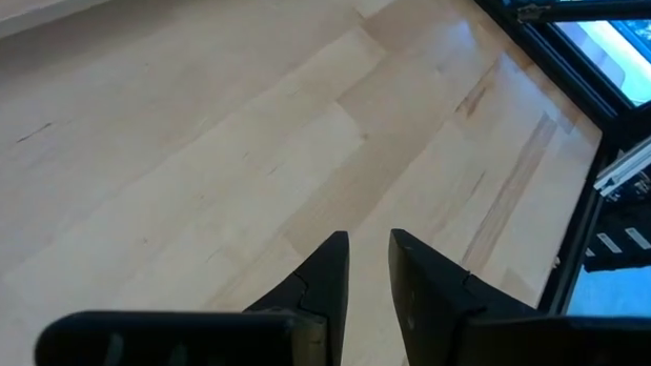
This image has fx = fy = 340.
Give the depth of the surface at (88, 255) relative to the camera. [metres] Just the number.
0.215

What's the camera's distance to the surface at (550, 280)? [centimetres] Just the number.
35.7

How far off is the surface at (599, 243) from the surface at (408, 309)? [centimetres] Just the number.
72.5

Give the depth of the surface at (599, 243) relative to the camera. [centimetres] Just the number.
60.6

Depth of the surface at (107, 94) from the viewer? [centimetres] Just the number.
25.4

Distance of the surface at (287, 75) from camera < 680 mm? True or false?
True.

